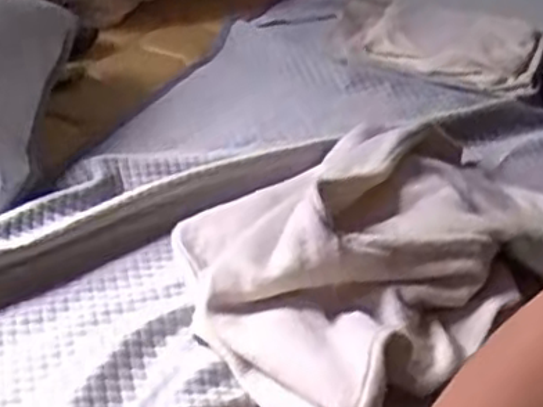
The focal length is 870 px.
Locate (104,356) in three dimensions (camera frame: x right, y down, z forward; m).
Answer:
(-0.151, 0.138, 0.786)

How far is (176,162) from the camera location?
1.069 metres

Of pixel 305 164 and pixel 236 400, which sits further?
pixel 305 164

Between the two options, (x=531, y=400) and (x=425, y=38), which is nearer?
(x=531, y=400)

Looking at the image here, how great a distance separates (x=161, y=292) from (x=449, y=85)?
2.007ft

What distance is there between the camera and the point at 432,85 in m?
1.275

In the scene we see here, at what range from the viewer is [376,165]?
0.890m

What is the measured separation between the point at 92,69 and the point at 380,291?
2.238 ft

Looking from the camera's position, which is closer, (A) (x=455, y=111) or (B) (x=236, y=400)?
(B) (x=236, y=400)

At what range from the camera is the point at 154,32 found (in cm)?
144.7

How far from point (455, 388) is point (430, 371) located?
293 mm

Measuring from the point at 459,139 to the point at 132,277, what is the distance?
1.614 feet

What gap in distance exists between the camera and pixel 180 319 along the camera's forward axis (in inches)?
32.50

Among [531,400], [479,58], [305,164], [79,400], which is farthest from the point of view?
[479,58]

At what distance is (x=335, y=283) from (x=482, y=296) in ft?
0.469

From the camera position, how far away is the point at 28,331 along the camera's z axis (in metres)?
0.811

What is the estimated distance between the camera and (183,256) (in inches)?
35.29

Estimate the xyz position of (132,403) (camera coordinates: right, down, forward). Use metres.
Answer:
(-0.118, 0.169, 0.736)

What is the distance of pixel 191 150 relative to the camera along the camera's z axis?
3.584 ft

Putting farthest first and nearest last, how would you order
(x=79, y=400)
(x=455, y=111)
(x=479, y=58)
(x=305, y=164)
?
(x=479, y=58)
(x=455, y=111)
(x=305, y=164)
(x=79, y=400)

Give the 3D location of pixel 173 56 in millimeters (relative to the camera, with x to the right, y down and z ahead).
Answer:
(-170, -257, 1510)

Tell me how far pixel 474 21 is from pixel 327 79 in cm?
31.5

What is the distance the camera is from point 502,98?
124.1 centimetres
